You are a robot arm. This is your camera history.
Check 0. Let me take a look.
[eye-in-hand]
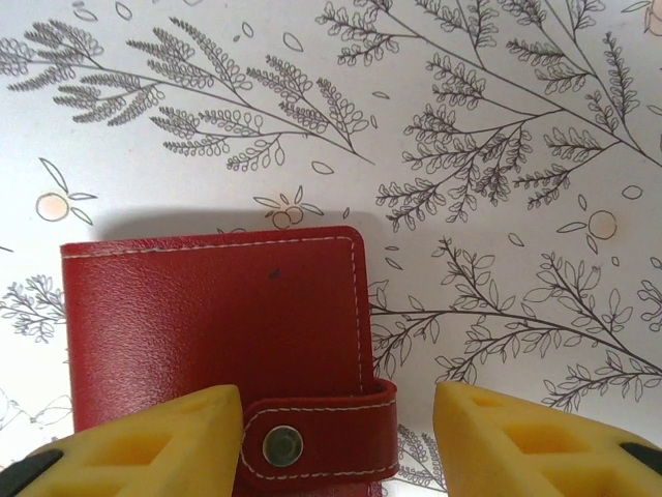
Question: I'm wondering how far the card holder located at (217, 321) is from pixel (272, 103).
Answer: About 6.2 centimeters

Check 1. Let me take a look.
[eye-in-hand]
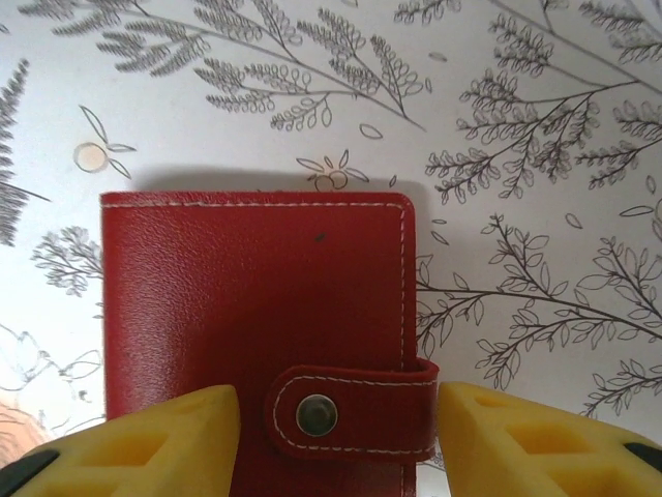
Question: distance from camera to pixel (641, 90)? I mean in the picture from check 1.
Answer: About 11.0 centimeters

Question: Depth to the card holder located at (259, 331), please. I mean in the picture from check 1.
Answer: About 9.5 centimeters

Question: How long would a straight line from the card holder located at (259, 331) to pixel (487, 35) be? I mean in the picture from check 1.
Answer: About 9.8 centimeters

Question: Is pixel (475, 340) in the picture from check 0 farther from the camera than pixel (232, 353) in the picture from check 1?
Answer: Yes

